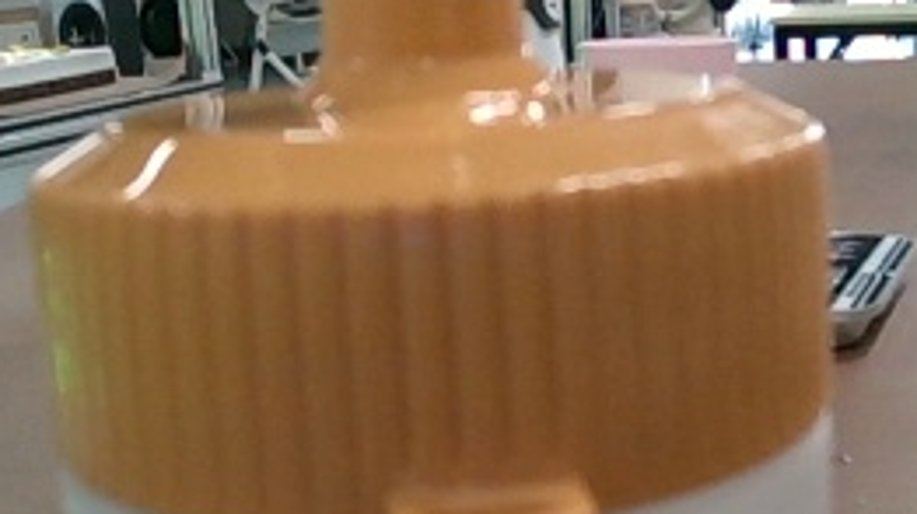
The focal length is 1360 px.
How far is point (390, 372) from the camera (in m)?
0.09
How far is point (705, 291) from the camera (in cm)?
9.5
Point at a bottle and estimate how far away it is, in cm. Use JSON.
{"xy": [442, 340], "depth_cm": 9.0}
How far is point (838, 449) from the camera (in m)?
0.46
